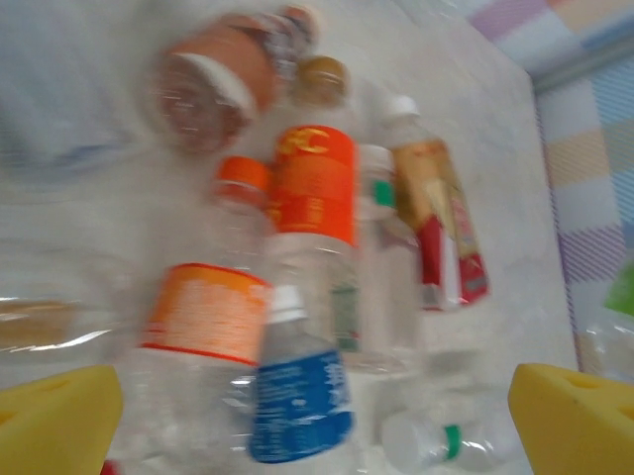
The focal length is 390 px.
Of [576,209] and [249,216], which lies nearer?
[249,216]

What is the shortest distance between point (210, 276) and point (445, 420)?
0.29 m

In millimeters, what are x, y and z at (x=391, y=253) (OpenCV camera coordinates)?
(63, 12, 303)

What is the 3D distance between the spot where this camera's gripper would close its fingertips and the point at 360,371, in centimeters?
20.8

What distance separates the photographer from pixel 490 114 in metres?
0.56

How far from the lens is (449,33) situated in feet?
1.69

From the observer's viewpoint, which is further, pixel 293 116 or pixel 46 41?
pixel 293 116

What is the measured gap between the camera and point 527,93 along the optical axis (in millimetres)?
676

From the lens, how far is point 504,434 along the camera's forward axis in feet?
1.38

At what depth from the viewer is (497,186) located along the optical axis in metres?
0.53

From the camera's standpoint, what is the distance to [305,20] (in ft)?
0.92

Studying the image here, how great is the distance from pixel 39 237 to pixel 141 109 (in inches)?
3.63

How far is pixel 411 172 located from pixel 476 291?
10.7cm

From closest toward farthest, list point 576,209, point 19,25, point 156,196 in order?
1. point 19,25
2. point 156,196
3. point 576,209

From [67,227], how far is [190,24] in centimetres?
16.0

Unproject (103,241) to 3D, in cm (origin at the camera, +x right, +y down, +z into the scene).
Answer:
(-10.9, 0.2, 20.2)

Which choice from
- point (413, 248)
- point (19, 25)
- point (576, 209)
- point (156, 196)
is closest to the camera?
point (19, 25)

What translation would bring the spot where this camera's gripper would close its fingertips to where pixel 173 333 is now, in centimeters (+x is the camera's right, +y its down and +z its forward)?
(-6.1, 0.7, 7.8)

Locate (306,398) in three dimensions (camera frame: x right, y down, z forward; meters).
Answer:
(-0.002, 0.080, 0.195)

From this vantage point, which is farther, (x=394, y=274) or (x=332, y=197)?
(x=394, y=274)

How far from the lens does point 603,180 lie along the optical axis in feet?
2.16

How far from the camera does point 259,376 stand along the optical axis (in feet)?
0.66

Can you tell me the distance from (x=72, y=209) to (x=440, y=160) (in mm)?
257

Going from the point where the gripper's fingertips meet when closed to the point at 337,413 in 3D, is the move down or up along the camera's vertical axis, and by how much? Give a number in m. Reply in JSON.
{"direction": "down", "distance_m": 0.056}

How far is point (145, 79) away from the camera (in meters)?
0.23

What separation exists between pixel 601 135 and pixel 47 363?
2.719 ft

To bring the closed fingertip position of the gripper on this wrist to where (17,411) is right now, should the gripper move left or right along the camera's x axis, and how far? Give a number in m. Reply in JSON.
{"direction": "left", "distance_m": 0.053}
